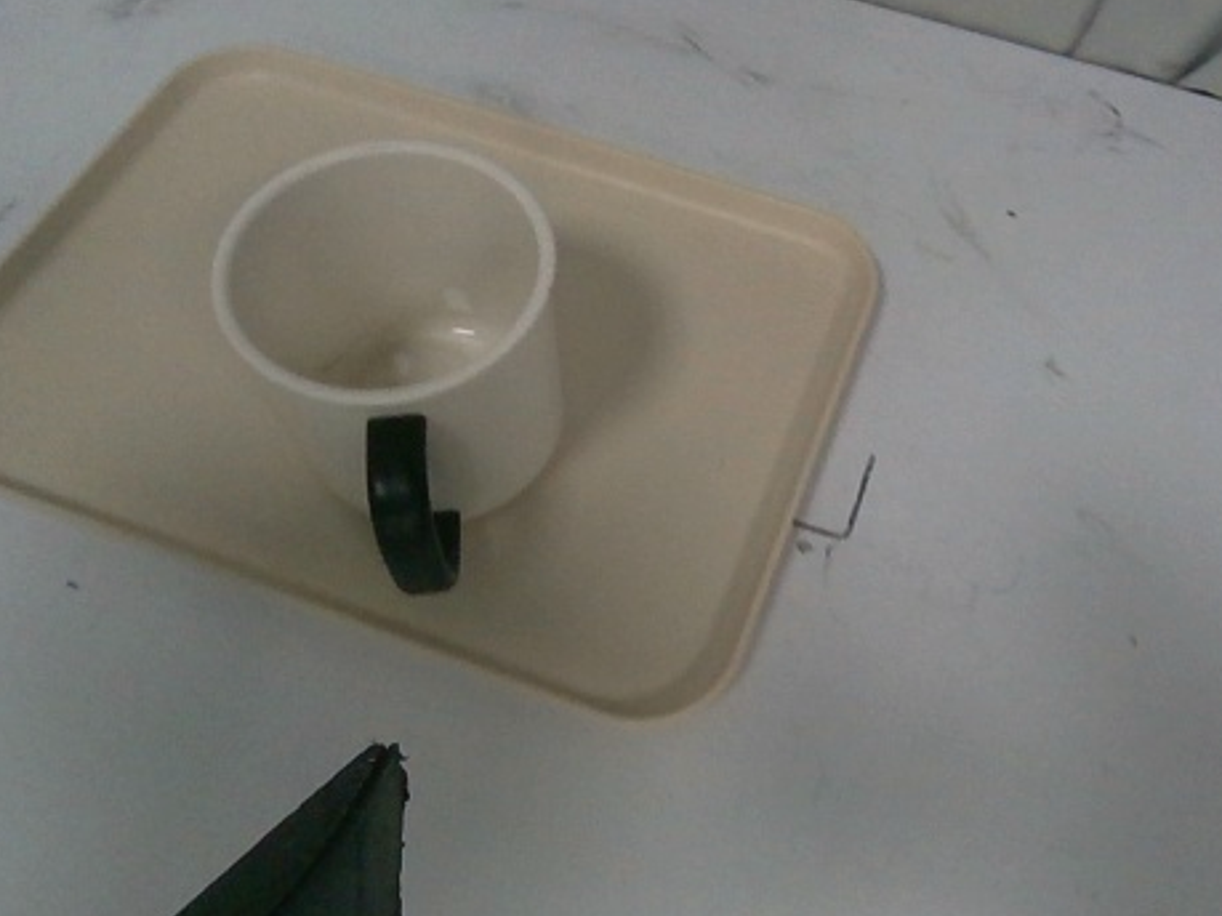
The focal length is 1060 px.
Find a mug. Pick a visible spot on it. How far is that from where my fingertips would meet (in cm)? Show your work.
Where the fingertips would meet: at (793, 750), depth ≈ 10.0 cm
Mug: at (384, 272), depth ≈ 36.2 cm
Forward = object depth - fingertip depth = 36.2 - 10.0 = 26.2 cm
Right of the fingertips ≈ -11.9 cm
Down from the fingertips ≈ -10.5 cm
Distance = √(forward² + right² + down²) = √(26.2² + (-11.9)² + (-10.5)²) = 30.6 cm
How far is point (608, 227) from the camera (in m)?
0.421
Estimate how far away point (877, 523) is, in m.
0.368
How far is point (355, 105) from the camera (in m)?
0.444
